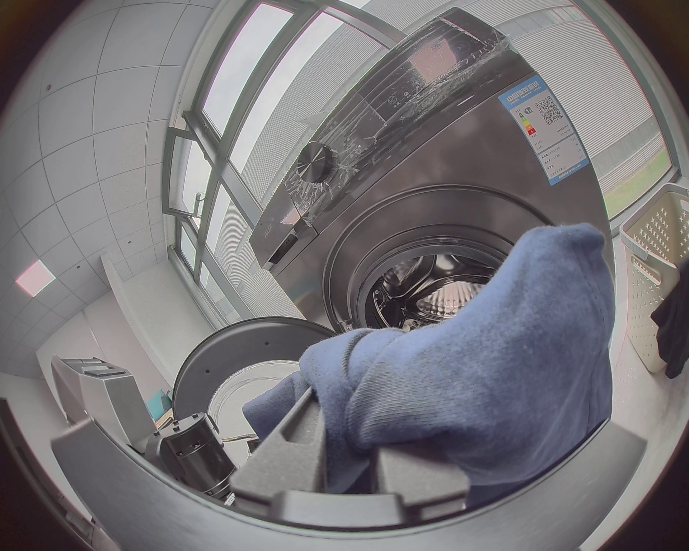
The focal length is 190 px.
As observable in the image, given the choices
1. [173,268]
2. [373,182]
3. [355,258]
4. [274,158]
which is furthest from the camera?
[173,268]

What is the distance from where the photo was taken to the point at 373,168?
0.212 meters

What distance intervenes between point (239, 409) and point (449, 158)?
498 millimetres

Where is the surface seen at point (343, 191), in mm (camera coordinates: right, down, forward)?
(-2, -117, 246)

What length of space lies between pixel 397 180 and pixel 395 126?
2.55 inches

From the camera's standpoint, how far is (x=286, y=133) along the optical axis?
3.375 ft

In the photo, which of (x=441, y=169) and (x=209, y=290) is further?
(x=209, y=290)

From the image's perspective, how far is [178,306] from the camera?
270.1 cm

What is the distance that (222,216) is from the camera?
1.725 metres

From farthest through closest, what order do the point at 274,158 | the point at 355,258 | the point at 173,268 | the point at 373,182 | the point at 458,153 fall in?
the point at 173,268 > the point at 274,158 > the point at 355,258 > the point at 373,182 > the point at 458,153

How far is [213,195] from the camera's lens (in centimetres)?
161.0

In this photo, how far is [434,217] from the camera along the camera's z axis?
0.215 metres

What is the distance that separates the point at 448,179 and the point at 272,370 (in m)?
0.405

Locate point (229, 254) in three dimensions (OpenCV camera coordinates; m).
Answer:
(-1.376, -0.253, 2.013)

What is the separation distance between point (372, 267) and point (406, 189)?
129 mm

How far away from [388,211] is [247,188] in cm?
161.8

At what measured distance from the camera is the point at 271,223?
1.156 ft

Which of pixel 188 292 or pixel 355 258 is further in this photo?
pixel 188 292

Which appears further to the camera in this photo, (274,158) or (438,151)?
(274,158)

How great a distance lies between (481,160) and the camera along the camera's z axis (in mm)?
152

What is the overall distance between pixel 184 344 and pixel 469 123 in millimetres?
4019

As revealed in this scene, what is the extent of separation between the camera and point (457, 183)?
17.8cm

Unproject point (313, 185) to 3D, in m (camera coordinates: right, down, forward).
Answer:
(-0.047, -0.135, 0.262)
